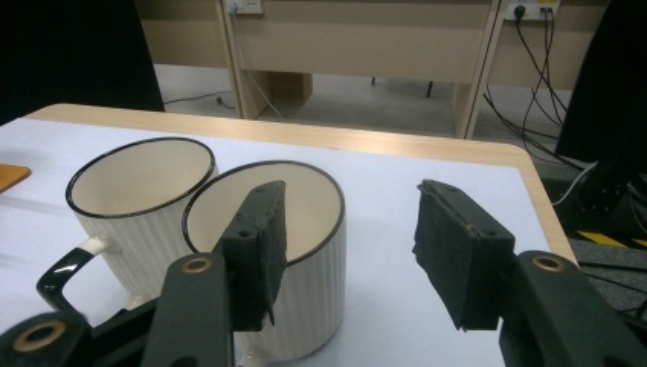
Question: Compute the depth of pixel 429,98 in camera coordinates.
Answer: 2.179 m

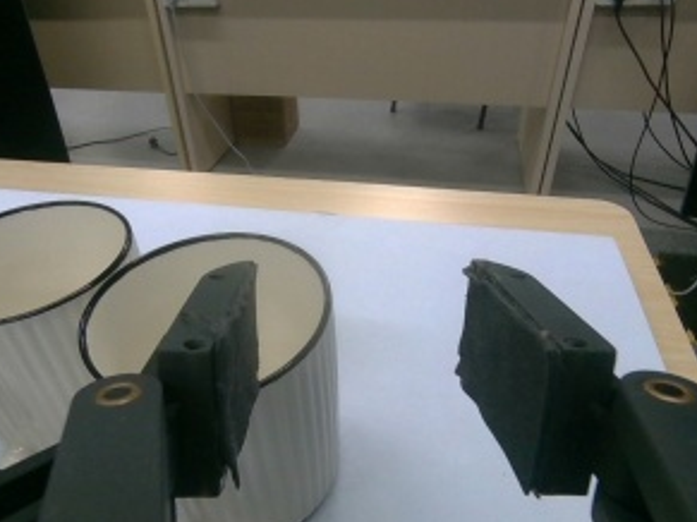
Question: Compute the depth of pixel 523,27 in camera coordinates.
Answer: 1.423 m

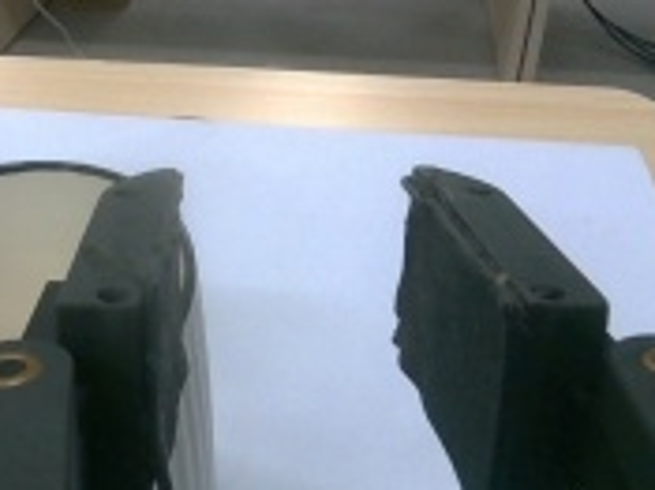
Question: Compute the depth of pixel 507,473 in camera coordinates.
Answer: 0.082 m

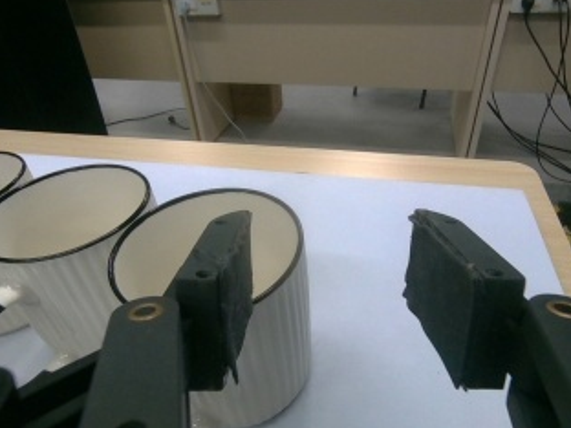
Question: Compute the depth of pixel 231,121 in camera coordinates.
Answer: 2.103 m

